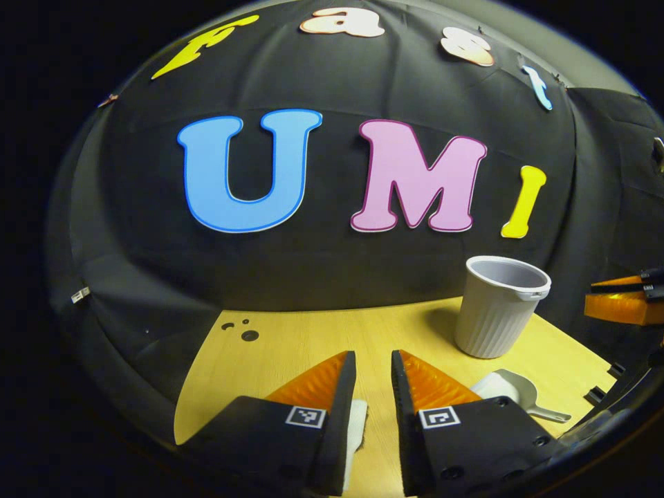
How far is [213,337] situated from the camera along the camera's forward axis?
0.528 meters

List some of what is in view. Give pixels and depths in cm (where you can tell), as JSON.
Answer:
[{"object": "broom", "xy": [357, 429]}, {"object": "garbage bin", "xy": [500, 307], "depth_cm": 33.0}, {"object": "dustpan", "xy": [515, 394]}]

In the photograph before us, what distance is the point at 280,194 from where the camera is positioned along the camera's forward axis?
427mm

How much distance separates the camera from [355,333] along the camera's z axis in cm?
55.2

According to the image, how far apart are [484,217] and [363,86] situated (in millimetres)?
481

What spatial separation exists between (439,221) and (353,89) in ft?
1.324

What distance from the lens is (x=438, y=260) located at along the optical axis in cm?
55.0

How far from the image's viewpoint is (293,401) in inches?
2.91

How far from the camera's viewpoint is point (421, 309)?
630mm

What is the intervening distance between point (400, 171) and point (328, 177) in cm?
15.2

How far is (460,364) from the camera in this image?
0.405m

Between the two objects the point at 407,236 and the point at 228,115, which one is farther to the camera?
the point at 407,236

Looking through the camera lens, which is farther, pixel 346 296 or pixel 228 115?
pixel 346 296

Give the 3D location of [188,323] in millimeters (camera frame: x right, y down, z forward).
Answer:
(-473, 258, 565)

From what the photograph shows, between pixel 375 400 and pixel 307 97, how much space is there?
0.701 m

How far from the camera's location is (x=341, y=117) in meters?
0.372

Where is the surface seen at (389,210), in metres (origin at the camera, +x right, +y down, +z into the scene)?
(0.124, -0.097, 0.471)
